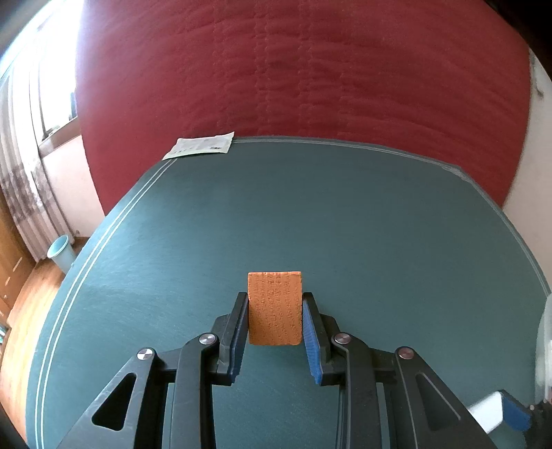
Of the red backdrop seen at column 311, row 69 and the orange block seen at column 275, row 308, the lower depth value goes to the orange block.
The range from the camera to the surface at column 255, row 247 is 19.1 cm.
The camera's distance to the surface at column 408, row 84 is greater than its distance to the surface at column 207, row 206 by 7.2 cm.
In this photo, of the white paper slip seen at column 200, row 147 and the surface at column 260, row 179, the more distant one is the white paper slip seen at column 200, row 147.
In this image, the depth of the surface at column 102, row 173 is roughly 51.7 cm.
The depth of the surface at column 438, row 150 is 39.5 cm.
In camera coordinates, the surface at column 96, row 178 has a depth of 53.0 cm.
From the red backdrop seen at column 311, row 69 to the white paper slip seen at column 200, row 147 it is 28.4 cm.
